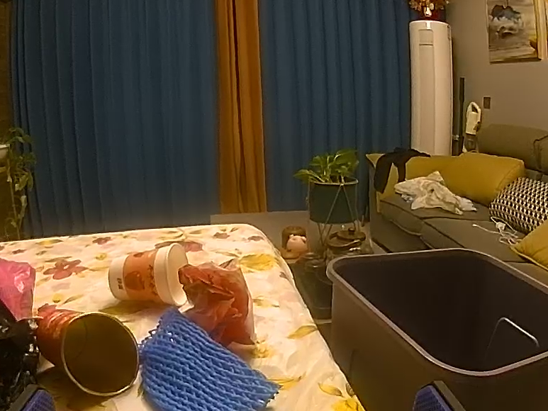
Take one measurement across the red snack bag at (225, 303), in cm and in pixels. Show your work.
Actual span ≈ 5.7 cm
Edge pixels: (191, 307), (251, 301)
Span in pixels = sqrt((251 - 191)^2 + (307 - 301)^2) = 60 px
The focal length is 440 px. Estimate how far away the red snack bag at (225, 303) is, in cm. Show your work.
Distance from the camera = focal length * actual span / span in pixels = 440 * 5.7 / 60 = 41.8 cm
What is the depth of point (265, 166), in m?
3.376
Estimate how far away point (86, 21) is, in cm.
289.6
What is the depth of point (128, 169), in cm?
331.0
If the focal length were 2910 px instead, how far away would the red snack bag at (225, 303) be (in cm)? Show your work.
Distance from the camera = focal length * actual span / span in pixels = 2910 * 5.7 / 60 = 276.4 cm
